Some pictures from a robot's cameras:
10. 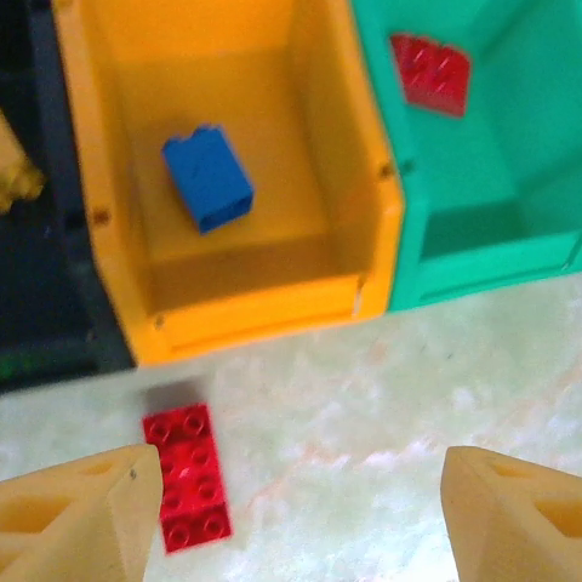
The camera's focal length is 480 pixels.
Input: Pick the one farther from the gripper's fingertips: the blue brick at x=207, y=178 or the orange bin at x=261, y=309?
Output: The blue brick.
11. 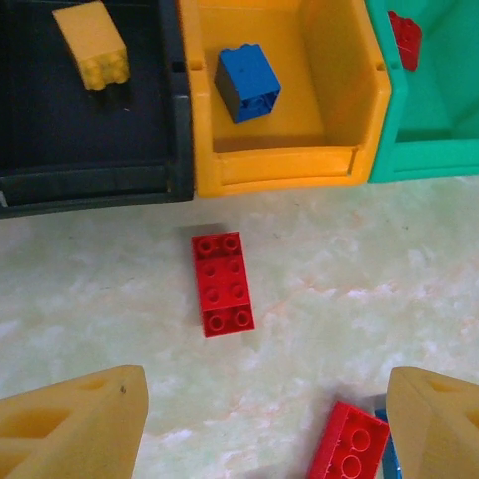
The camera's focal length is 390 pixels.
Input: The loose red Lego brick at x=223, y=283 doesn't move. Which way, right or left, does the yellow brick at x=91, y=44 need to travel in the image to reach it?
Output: Right.
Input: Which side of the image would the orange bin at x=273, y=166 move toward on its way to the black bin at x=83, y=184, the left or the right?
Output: Left.
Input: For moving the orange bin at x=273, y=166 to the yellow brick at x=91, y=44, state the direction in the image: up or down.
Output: Up.
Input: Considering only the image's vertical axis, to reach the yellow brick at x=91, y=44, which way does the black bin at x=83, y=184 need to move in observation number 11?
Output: Up.
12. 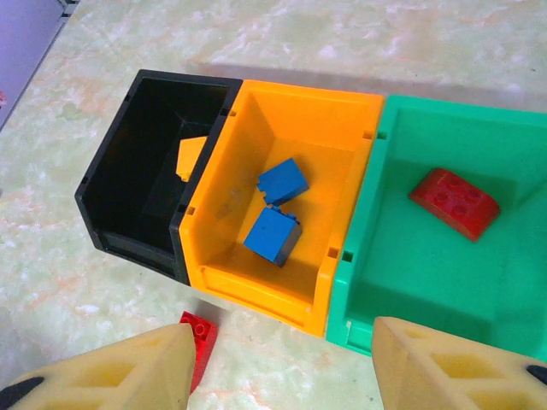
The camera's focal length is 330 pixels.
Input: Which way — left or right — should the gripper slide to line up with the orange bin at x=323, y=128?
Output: Right.
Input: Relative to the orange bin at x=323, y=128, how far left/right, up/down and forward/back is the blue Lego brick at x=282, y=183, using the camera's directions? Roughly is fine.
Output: Left: 4 cm, down: 5 cm, forward: 1 cm.
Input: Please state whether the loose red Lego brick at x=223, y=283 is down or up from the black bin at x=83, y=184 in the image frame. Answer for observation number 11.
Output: Down.
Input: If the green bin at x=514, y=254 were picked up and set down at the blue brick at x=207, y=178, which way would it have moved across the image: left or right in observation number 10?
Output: Left.
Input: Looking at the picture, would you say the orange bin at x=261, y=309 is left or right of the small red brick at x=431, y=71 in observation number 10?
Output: Left.
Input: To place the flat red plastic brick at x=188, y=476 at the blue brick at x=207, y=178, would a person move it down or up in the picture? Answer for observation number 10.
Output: Up.
